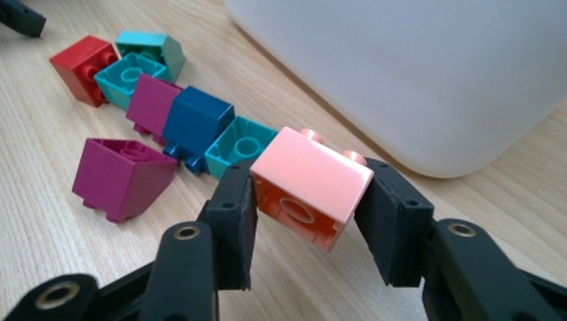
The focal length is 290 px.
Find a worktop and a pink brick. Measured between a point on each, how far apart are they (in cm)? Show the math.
Worktop: pixel (39, 221), depth ≈ 14.5 cm
Pink brick: pixel (310, 183), depth ≈ 8.4 cm
Offset in the image plane ≈ 13.3 cm
Depth offset = 14.5 - 8.4 = 6.1 cm
Straight-line distance = √(offset in the image plane² + depth offset²) = √(13.3² + 6.1²) = 14.6 cm
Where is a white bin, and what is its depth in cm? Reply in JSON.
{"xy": [415, 74], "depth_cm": 12.5}
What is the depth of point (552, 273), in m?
0.139
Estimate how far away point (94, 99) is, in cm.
18.9
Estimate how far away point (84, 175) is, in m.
0.139
